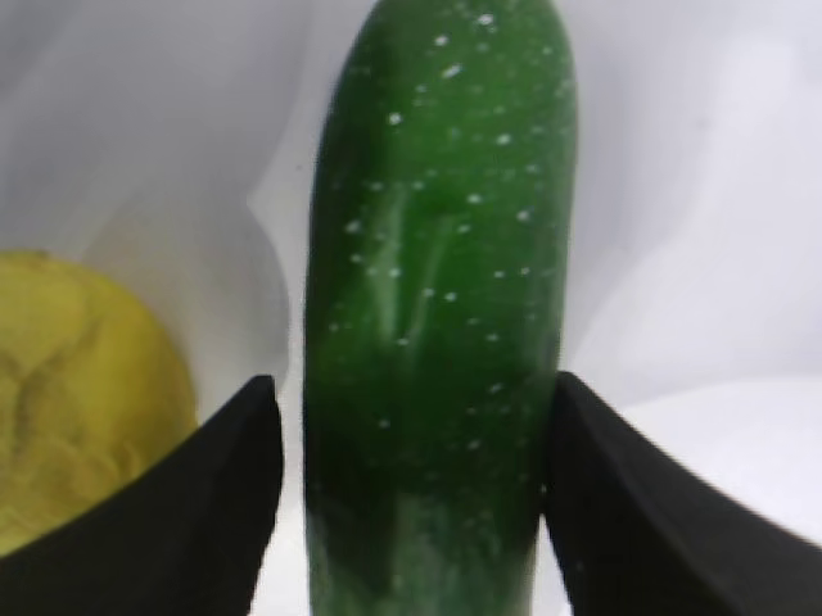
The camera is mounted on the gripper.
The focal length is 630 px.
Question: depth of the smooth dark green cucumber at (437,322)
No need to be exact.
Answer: About 9 cm.

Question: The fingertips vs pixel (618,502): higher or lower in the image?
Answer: Higher.

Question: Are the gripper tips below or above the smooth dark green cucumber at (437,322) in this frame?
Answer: Below.

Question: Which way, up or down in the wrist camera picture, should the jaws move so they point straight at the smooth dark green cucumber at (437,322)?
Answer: Up.

